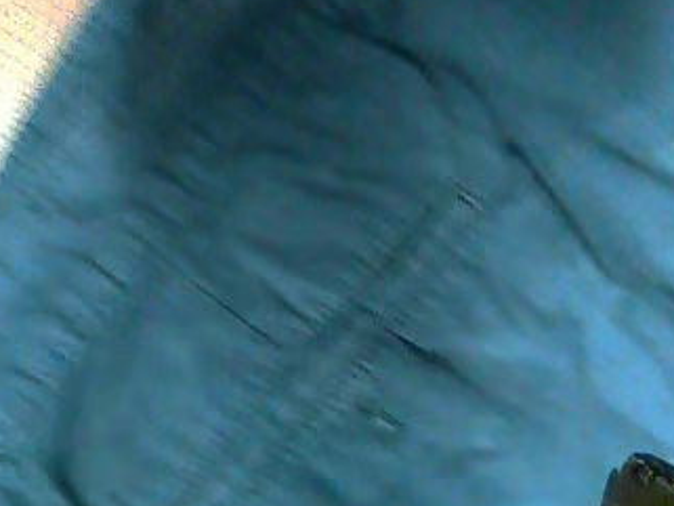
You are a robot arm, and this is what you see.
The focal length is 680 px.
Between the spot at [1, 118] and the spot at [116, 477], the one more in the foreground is the spot at [1, 118].
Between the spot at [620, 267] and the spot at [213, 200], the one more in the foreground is the spot at [213, 200].
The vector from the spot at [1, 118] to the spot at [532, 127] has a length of 17.1 cm.
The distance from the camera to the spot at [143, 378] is 22.3 cm.
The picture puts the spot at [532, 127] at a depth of 23.7 cm.
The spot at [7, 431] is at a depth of 21.6 cm.
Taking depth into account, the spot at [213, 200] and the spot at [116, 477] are 10.1 cm apart.
